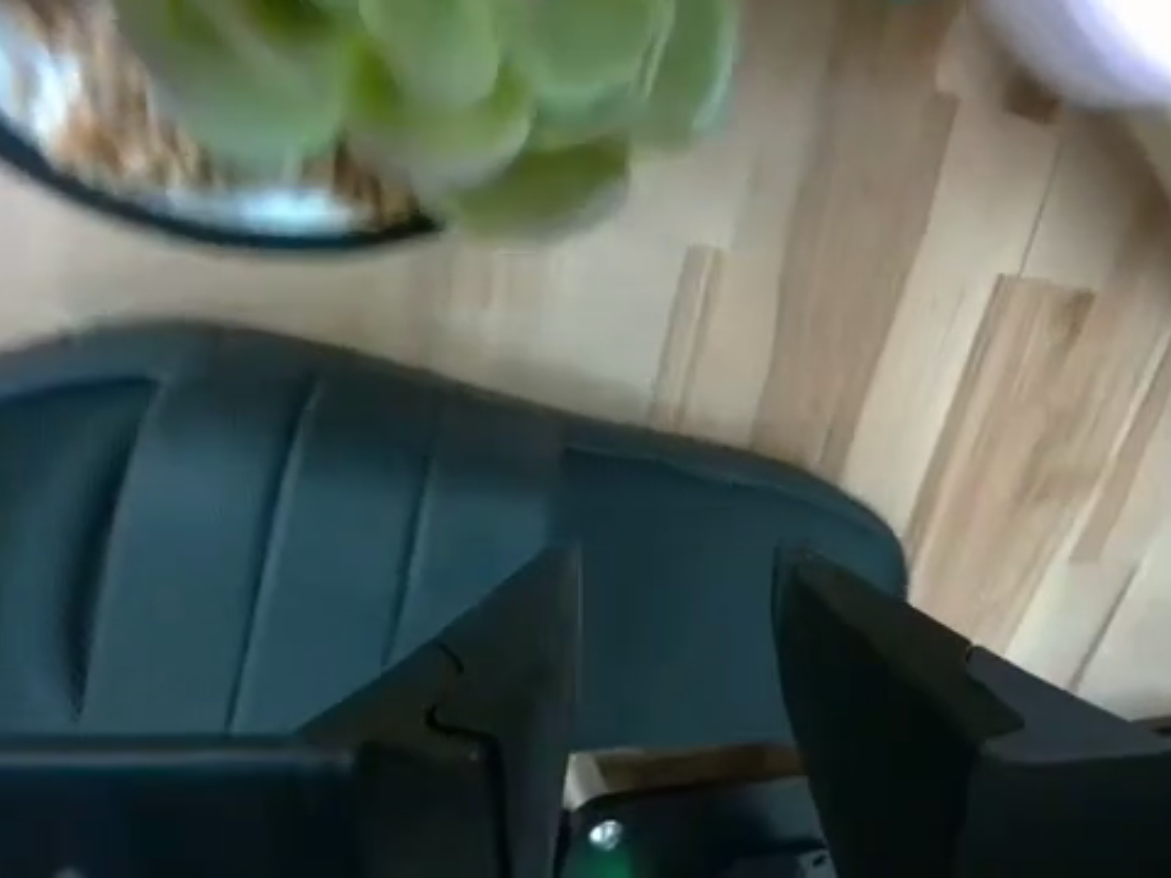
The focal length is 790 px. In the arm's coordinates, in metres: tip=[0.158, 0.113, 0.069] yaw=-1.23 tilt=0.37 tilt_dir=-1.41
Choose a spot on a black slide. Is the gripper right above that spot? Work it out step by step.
Black slide: at (171, 515)
Spot straight below the gripper: (557, 418)
Offset right in the picture ≈ -0.069 m
Offset up in the picture ≈ 0.003 m
Picture right, in the arm's axes = (cos(yaw), sin(yaw)) = (cos(-1.23), sin(-1.23)) = (0.334, -0.942)
Picture up, in the arm's axes = (-sin(yaw), cos(yaw)) = (0.942, 0.334)
Move = offset right × picture right + offset up × picture up = -0.069 × (0.334, -0.942) + 0.003 × (0.942, 0.334) = (-0.020, 0.066) m
Goal = tip + move = (0.158, 0.113) + (-0.020, 0.066) = (0.138, 0.179) m
Distance to move = √((-0.020)² + 0.066²) = 0.069 m
Lined up (within 0.02 m)? 0.069 ≥ 0.02, so no
